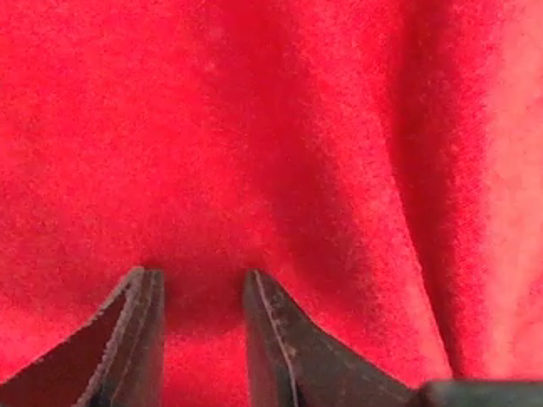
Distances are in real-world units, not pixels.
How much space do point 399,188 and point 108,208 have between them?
0.060 m

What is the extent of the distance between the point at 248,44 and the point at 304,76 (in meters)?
0.012

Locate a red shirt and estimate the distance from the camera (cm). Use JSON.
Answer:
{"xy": [19, 51], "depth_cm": 11.9}

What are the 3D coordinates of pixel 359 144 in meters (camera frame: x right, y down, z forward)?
(0.017, -0.011, 0.129)

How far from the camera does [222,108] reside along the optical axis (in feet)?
0.419

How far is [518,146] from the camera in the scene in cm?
12.8

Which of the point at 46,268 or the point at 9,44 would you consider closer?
the point at 9,44

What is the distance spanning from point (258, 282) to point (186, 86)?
4.1cm

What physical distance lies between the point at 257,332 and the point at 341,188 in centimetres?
3.5

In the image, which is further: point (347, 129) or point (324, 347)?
point (347, 129)

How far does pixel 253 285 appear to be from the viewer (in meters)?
0.132

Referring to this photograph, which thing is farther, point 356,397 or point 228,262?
point 228,262

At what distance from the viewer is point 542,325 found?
0.154m

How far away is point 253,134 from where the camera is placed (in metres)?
0.130

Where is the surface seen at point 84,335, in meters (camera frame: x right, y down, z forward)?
(-0.029, 0.021, 0.101)

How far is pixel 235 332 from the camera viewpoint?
154mm

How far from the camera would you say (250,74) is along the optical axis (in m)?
0.123

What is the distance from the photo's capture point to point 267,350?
0.316 ft
